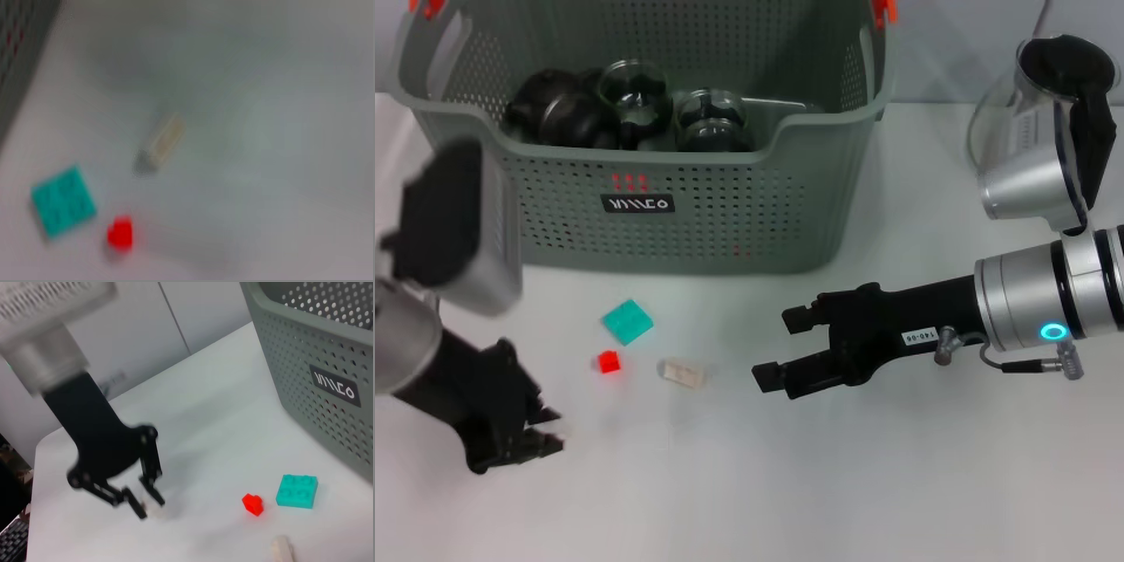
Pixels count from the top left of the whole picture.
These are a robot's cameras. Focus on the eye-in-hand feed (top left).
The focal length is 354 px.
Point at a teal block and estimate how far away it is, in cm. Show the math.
Location: (63, 200)
Edge pixels: (50, 179), (74, 226)
Span in the image = √((74 − 50)² + (226 − 179)²) = 53 px
True span ≈ 3.6 cm
Depth = focal length × true span ÷ span in the image = 354 × 3.6 ÷ 53 = 24.0 cm
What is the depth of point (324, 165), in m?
0.26
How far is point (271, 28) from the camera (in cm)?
29.1
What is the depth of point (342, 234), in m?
0.24
